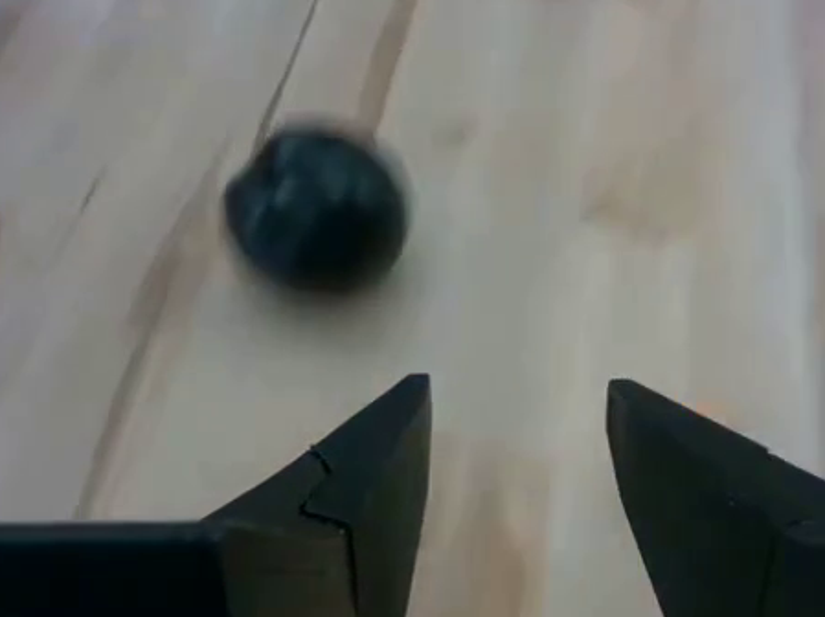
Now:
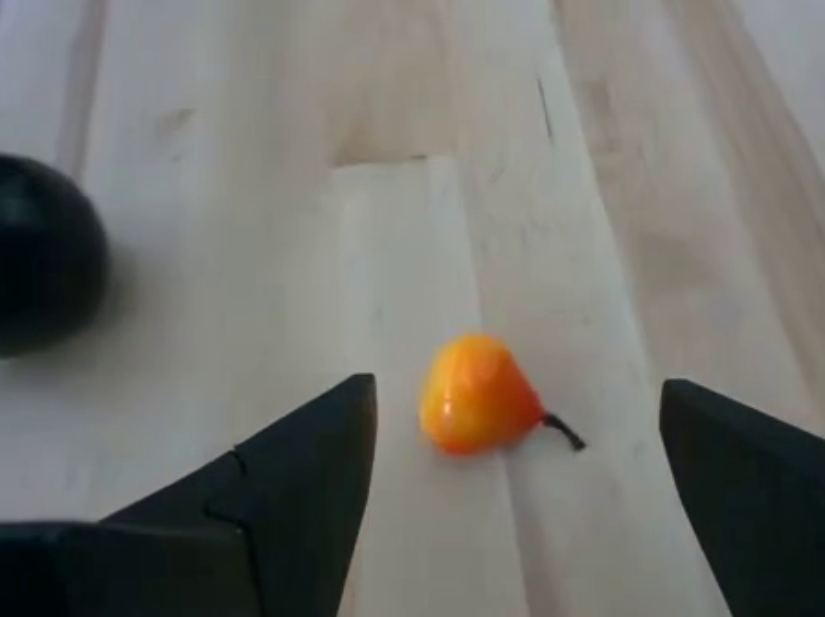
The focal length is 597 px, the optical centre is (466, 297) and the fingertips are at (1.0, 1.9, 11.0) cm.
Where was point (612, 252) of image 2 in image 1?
[808, 378]
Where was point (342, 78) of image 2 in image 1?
[605, 142]
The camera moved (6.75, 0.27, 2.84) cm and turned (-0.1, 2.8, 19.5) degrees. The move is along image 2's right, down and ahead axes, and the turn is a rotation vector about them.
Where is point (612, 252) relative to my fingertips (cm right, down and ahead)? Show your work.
In image 1: (808, 378)
Lens distortion: small
Corrected for the turn = (808, 378) rotated by (0.1, -2.8, -19.5) degrees = (778, 264)
Parallax in x = 778 - 612 = 166 px
Pixels from centre = 778 - 466 = 312 px
Depth = (focal length * move right - pixels from centre * move ahead) / parallax = (597 * 6.75 - 312 * 2.84) / 166 = (4029.75 - 886.08) / 166 = 3143.67 / 166 = 18.9 cm
Right of the camera = (x - centre x) * depth / focal length = (612 - 466) * 18.9 / 597 = 4.6 cm
Down from the camera = (y - centre y) * depth / focal length = (252 - 297) * 18.9 / 597 = -1.4 cm
From the fingertips = (right, down, depth) - fingertips = (4.6, -1.4, 18.9) - (1.0, 1.9, 11.0) = (3.6, -3.3, 7.9) cm
Between the fingers? no
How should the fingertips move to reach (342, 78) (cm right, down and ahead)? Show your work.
In image 1: (605, 142)
Lens distortion: small
Corrected for the turn = (605, 142) rotated by (0.1, -2.8, -19.5) degrees = (516, 110)
Parallax in x = 516 - 342 = 174 px
Pixels from centre = 516 - 466 = 50 px
Depth = (focal length * move right - pixels from centre * move ahead) / parallax = (597 * 6.75 - 50 * 2.84) / 174 = (4029.75 - 142) / 174 = 3887.75 / 174 = 22.3 cm
Right of the camera = (x - centre x) * depth / focal length = (342 - 466) * 22.3 / 597 = -4.6 cm
Down from the camera = (y - centre y) * depth / focal length = (78 - 297) * 22.3 / 597 = -8.2 cm
From the fingertips = (right, down, depth) - fingertips = (-4.6, -8.2, 22.3) - (1.0, 1.9, 11.0) = (-5.6, -10.1, 11.3) cm
Between the fingers? no
